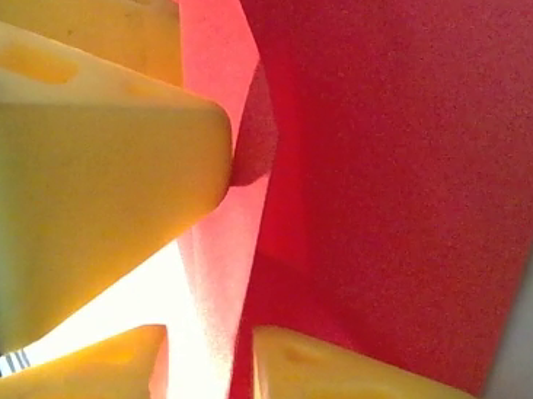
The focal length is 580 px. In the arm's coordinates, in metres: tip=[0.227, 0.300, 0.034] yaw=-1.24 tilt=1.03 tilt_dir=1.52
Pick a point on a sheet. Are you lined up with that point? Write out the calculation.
Sheet: at (440, 0)
Spot straight below the gripper: (315, 319)
Offset right in the image ≈ 0.023 m
Offset up in the image ≈ 0.055 m
Image right, in the arm's axes = (cos(yaw), sin(yaw)) = (cos(-1.24), sin(-1.24)) = (0.325, -0.946)
Image up, in the arm's axes = (-sin(yaw), cos(yaw)) = (0.946, 0.325)
Move = offset right × image right + offset up × image up = 0.023 × (0.325, -0.946) + 0.055 × (0.946, 0.325) = (0.060, -0.004) m
Target = tip + move = (0.227, 0.300) + (0.060, -0.004) = (0.287, 0.296) m
Distance to move = √(0.060² + (-0.004)²) = 0.060 m
Lined up (within 0.02 m)? 0.060 ≥ 0.02, so no
